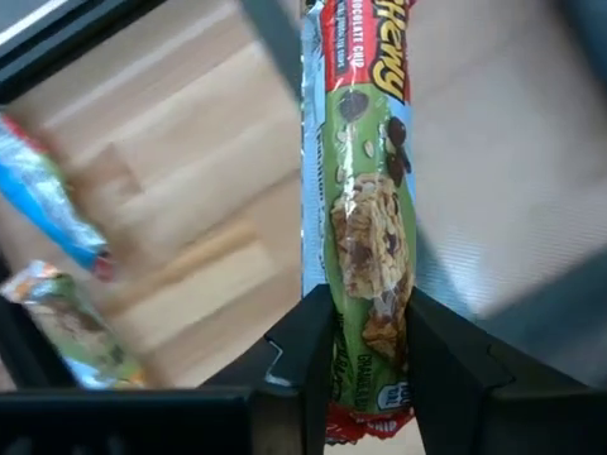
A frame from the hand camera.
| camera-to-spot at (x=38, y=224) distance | 249 mm |
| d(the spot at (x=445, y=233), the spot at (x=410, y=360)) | 167 mm |
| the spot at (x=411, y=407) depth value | 93 mm |
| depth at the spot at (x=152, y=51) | 264 mm |
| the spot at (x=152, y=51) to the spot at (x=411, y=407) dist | 259 mm |
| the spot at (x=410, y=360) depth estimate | 91 mm |
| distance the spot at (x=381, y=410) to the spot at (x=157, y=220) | 210 mm |
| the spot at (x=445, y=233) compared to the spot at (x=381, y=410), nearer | The spot at (x=381, y=410) |
